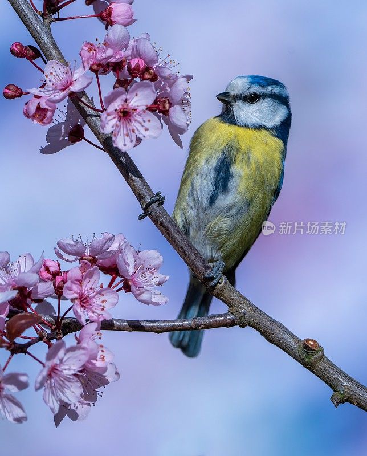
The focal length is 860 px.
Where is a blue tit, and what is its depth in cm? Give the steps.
Position in the image: (231, 185)
Edges: (183, 351), (261, 76)
Span in the image = sqrt((261 - 183)^2 + (351 - 76)^2) = 286 px
True span: about 11.2 cm
Distance = focal length * true span / span in the image = 860 * 11.2 / 286 = 33.7 cm
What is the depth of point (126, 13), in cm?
24.4
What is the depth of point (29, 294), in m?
0.229
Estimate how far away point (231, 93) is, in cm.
34.9
